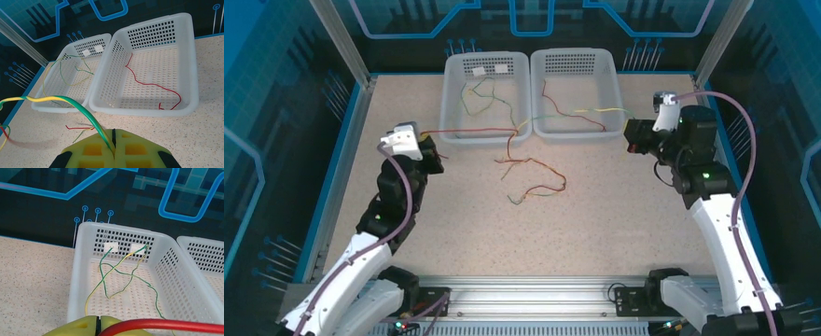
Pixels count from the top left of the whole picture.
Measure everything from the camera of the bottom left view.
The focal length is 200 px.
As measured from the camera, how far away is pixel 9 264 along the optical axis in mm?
471

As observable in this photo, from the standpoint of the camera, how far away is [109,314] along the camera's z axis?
16.18 inches

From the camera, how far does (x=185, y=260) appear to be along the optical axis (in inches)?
18.53

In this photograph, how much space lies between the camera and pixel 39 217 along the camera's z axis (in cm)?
55.5

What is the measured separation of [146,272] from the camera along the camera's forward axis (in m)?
0.56

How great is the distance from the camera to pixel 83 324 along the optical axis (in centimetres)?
8.0

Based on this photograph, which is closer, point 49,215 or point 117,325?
point 117,325

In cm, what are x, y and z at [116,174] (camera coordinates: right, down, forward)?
(1.0, -19.7, 50.2)

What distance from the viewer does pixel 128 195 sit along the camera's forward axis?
533mm

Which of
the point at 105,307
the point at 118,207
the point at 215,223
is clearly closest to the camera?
the point at 105,307

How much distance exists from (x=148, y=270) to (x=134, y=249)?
7.2cm

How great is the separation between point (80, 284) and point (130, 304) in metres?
0.17

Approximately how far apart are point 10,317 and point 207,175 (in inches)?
22.24

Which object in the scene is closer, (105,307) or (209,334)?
(209,334)

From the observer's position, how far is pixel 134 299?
46.5 centimetres

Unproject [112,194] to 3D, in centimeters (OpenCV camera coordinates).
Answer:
(0.1, -15.6, 52.9)

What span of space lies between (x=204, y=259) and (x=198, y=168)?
26.3cm

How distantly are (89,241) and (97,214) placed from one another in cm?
8.6

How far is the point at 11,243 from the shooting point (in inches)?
21.23

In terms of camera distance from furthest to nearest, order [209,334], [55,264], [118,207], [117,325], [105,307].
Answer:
[118,207], [55,264], [105,307], [209,334], [117,325]

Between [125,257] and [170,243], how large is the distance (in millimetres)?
129

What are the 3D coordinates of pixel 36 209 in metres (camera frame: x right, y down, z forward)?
(-0.216, -0.122, 0.541)
